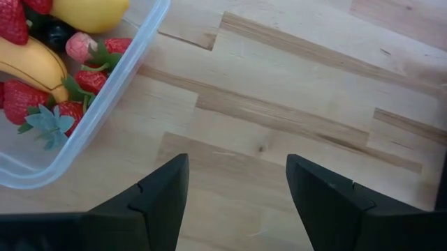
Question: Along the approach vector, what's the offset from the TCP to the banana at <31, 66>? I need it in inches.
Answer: Roughly 3.1 in.

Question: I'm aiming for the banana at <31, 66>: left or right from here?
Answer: For the banana at <31, 66>, it's left.

